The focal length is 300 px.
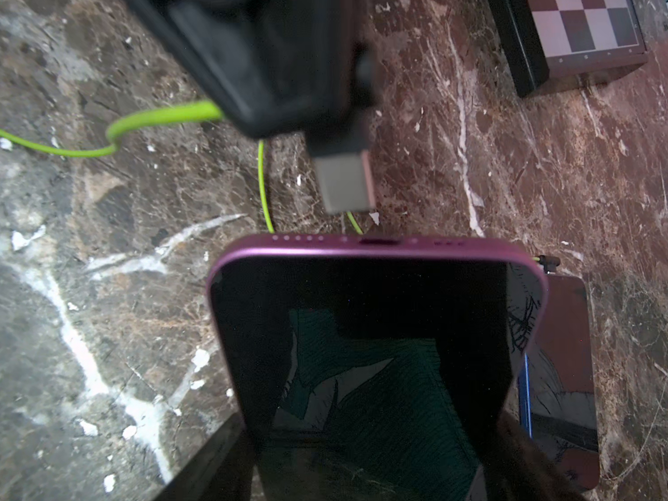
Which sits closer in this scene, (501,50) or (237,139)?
(237,139)

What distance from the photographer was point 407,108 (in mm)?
204

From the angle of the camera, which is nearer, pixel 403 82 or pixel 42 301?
pixel 42 301

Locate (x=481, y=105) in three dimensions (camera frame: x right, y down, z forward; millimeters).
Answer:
(115, -104, 223)

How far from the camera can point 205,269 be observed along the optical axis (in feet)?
0.53

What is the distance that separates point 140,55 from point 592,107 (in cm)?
35.6

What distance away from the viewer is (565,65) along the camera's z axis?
0.698 ft

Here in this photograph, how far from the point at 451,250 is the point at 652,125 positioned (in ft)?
1.35

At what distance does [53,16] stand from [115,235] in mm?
100

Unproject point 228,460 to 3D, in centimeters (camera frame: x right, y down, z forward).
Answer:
(-2.6, 4.9, 7.7)

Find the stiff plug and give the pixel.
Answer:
(343, 174)

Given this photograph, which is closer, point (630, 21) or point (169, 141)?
point (169, 141)

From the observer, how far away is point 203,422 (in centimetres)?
15.2

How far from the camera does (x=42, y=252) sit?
0.14 meters

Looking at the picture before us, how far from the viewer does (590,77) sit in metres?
0.23

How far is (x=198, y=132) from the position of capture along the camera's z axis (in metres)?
0.17

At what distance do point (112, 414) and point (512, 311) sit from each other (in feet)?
0.56

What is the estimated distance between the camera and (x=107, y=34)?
16.1cm
